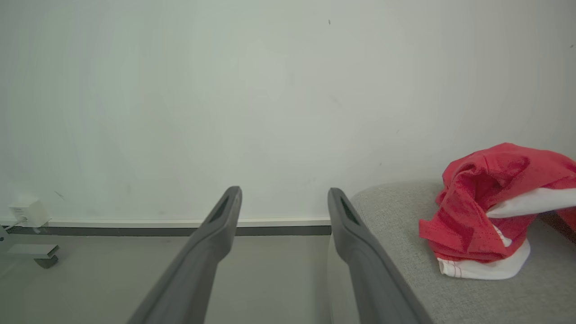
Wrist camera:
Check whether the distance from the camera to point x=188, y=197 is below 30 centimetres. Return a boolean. False
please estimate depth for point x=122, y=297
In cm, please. 57.9 centimetres.
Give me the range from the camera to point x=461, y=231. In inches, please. 8.3 inches.
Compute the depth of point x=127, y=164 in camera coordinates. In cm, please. 63.4 centimetres.
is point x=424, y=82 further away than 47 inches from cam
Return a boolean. False
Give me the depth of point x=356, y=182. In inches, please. 24.9 inches.
